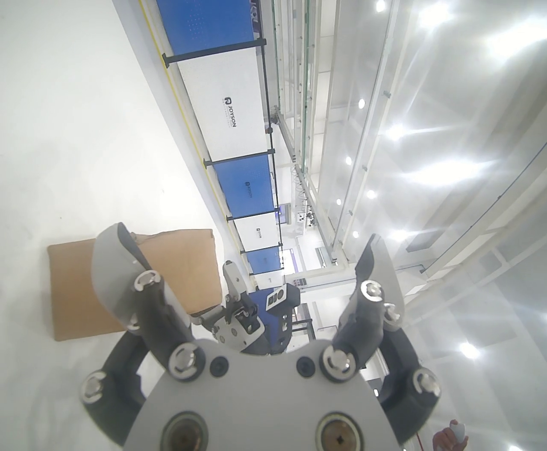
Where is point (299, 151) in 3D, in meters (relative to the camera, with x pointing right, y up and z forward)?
(1.124, 2.409, 6.702)

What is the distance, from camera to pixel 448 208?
13.264 ft

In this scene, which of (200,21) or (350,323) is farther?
(200,21)

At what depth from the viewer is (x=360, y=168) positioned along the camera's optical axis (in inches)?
197.23

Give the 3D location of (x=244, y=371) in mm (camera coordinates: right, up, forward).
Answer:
(-6, -42, 58)

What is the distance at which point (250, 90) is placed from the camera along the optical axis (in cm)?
256.1

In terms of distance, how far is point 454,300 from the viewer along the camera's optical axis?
449.4 centimetres

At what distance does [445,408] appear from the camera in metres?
4.320

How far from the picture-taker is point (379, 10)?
3177 mm

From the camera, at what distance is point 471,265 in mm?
4101

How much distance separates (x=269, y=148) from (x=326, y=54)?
3.356m

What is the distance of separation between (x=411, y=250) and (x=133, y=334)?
649.9 centimetres

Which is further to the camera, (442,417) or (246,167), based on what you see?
(442,417)

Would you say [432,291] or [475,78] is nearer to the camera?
[475,78]

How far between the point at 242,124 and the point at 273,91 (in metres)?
3.834

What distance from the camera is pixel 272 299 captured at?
38.1 cm

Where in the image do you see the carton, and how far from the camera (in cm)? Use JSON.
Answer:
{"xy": [69, 295], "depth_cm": 14.9}

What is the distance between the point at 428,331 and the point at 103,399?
7294 mm
